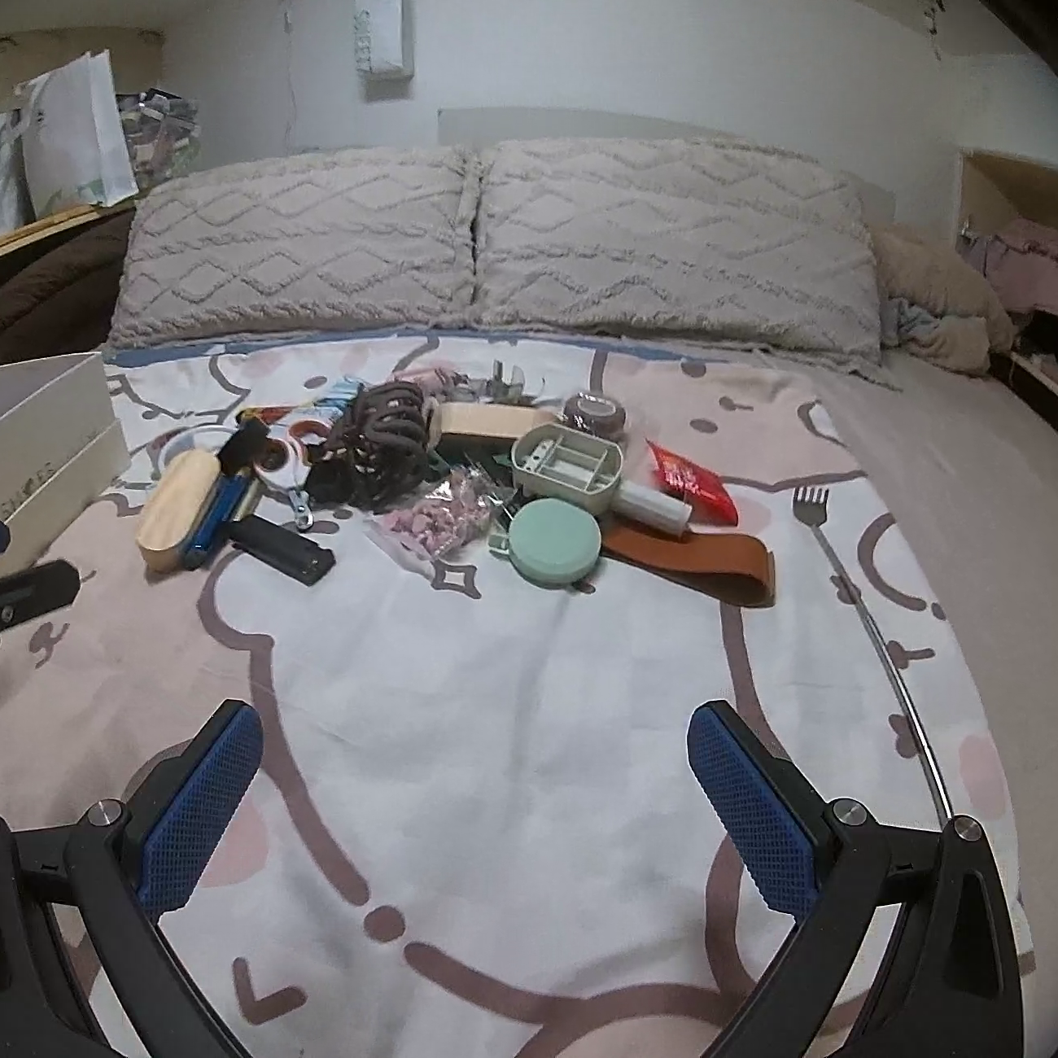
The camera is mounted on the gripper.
Question: Do you know how wide the round mint-green compact at 553,534 is?
Answer: Best guess: 0.048 m.

Question: farther from camera: the round mint-green compact at 553,534 or the tape roll at 593,413?
Answer: The tape roll, I'd say.

Question: I'd like the distance from the camera to the brown strap at 728,567.
Answer: About 0.233 m from the camera.

